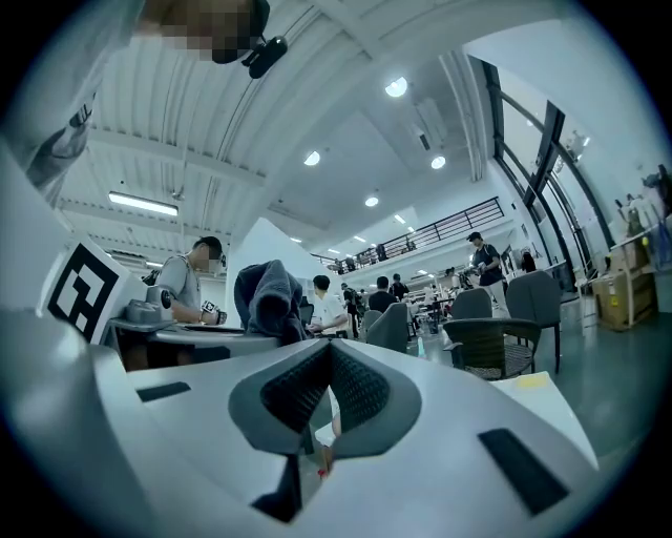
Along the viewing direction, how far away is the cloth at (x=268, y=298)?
0.4 ft
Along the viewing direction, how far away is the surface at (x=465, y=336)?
1.9 ft
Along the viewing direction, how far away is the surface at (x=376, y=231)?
21.8 ft
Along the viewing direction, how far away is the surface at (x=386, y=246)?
21.4 ft
